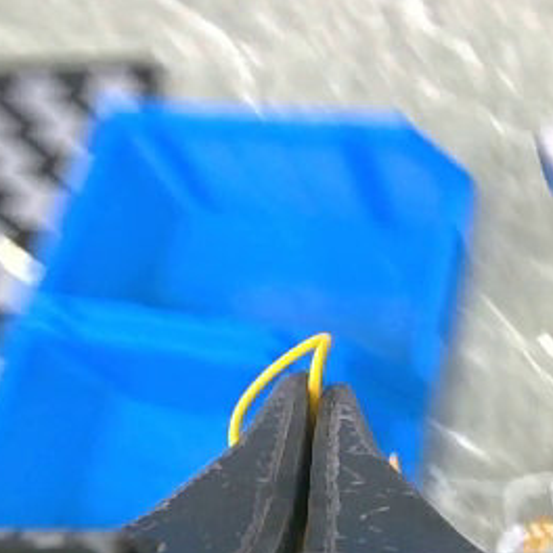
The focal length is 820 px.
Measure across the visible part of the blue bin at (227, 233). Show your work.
Physical size ~ 24.5 cm
Edges: (25, 313), (450, 337)
Apparent size = sqrt((450 - 25)**2 + (337 - 313)**2) = 426 px
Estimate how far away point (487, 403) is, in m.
0.50
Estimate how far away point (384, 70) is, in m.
0.64
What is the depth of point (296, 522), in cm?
8.9
